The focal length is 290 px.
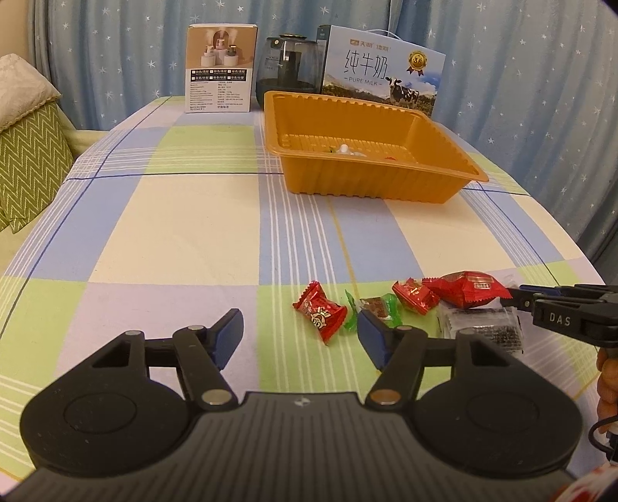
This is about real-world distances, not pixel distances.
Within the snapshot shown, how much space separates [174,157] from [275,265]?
23.8cm

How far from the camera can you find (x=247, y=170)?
13.81 inches

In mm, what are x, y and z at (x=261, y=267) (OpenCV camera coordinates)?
(-33, 19, 235)

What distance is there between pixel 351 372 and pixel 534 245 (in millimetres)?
349

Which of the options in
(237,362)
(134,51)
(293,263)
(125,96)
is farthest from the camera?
(125,96)

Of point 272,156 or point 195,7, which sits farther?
point 195,7

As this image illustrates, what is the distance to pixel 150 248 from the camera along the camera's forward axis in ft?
0.758

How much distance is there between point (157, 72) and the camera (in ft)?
2.570

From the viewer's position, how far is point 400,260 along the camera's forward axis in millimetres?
261

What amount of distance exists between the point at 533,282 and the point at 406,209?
18.8cm

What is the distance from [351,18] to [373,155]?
0.470 metres

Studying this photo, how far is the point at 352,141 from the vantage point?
0.445 meters

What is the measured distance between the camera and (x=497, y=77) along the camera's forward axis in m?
0.626

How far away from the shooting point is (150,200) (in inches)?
11.13

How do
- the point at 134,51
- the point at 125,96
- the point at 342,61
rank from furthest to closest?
the point at 125,96
the point at 134,51
the point at 342,61

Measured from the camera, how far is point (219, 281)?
0.712ft

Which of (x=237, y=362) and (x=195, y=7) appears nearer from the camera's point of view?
(x=237, y=362)

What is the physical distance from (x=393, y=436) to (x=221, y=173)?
339 mm

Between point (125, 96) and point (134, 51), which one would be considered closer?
point (134, 51)

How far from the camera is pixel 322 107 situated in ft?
1.358

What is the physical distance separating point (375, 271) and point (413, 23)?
0.817 m

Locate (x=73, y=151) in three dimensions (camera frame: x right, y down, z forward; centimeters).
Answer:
(-91.7, -37.3, 85.1)

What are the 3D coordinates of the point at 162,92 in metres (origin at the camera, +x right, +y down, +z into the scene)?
(-0.491, -0.535, 0.837)
